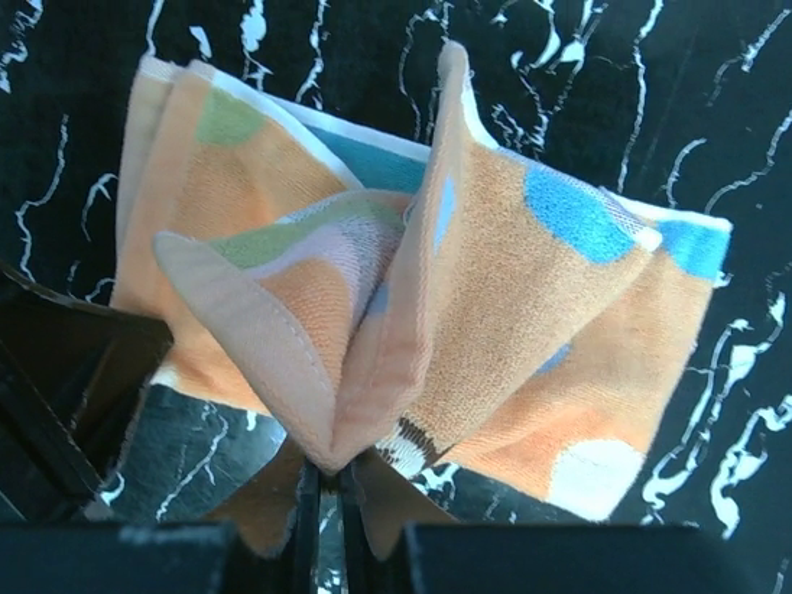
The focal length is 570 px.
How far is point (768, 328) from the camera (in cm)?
27.7
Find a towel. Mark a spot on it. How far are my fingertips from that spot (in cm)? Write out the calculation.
Where the fingertips would meet: pixel (328, 427), depth ≈ 14.9 cm
Towel: pixel (447, 302), depth ≈ 19.4 cm
Ahead = object depth - fingertip depth = 19.4 - 14.9 = 4.5 cm
Right of the fingertips ≈ 4.0 cm
Down from the fingertips ≈ -3.7 cm
Straight-line distance = √(ahead² + right² + down²) = √(4.5² + 4.0² + (-3.7)²) = 7.1 cm
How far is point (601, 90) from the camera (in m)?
0.232
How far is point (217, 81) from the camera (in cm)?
20.2
